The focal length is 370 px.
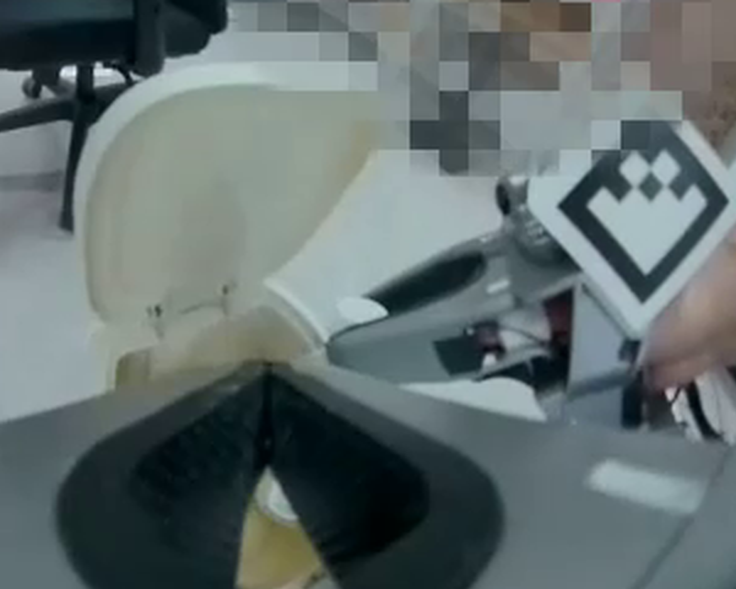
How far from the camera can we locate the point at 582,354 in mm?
161

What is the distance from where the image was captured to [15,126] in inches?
20.98

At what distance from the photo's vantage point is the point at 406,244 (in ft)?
3.699

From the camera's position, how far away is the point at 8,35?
0.259 m

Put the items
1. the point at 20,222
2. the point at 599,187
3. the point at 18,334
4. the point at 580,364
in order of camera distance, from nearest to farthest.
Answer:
the point at 599,187 → the point at 580,364 → the point at 18,334 → the point at 20,222

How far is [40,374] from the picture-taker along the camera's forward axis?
48.0 cm

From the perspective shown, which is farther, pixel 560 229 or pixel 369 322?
pixel 369 322

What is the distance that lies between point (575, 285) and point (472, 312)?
0.040 m

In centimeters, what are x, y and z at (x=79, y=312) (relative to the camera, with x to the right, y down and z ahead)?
(-51.8, 6.5, 56.1)

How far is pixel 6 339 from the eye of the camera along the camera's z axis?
0.462 metres

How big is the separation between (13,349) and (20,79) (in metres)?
0.923

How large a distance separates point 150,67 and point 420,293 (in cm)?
57.1

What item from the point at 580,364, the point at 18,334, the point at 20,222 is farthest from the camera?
the point at 20,222

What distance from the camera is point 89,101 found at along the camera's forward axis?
1.965 ft

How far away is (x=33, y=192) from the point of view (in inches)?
23.20

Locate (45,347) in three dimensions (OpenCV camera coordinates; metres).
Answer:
(-0.539, 0.130, 0.501)

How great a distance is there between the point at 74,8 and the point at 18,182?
48.0 cm

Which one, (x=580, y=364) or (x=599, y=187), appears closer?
(x=599, y=187)

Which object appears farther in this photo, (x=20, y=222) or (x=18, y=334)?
(x=20, y=222)

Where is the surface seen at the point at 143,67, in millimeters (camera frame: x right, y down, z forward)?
(-356, -363, 446)

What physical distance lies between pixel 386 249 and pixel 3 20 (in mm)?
1007

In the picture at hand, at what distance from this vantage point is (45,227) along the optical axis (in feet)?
1.900

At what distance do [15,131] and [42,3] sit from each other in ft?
1.725
